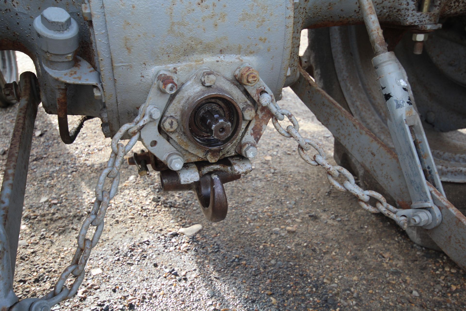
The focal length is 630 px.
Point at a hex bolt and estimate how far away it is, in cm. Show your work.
Position in the image: (56, 19)
Opposite edges: (40, 14), (70, 23)
Size in pixels = √((70 - 40)² + (23 - 14)²) = 31 px
Real size ≈ 4.0 cm
Distance from the camera = focal length · real size / size in pixels = 630 · 4.0 / 31 = 81.3 cm
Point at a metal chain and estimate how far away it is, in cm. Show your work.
Position in the image: (329, 166)
Opposite edges: (259, 100), (404, 229)
Size in pixels = √((404 - 259)² + (229 - 100)²) = 194 px
Real size ≈ 28.0 cm
Distance from the camera = focal length · real size / size in pixels = 630 · 28.0 / 194 = 90.9 cm
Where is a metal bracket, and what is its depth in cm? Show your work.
Position in the image: (153, 132)
Opposite edges: (155, 78), (170, 168)
Size in pixels = √((170 - 155)² + (168 - 78)²) = 91 px
Real size ≈ 12.6 cm
Distance from the camera = focal length · real size / size in pixels = 630 · 12.6 / 91 = 87.2 cm
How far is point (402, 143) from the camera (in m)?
0.97
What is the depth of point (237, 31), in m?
0.86
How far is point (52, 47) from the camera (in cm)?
81.2
